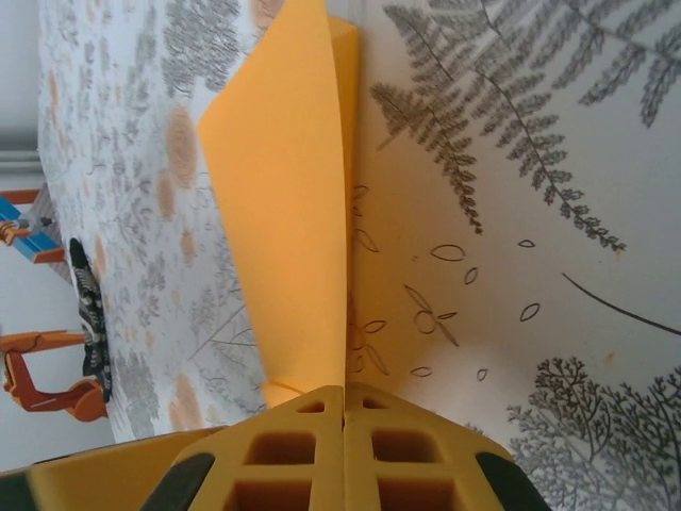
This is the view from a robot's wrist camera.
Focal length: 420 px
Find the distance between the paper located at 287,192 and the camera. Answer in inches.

5.6 in

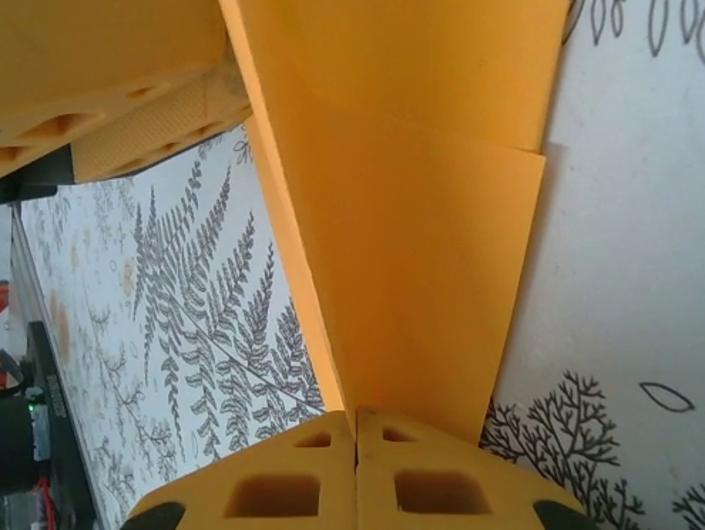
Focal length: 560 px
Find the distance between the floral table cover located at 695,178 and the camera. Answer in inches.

2.3 in

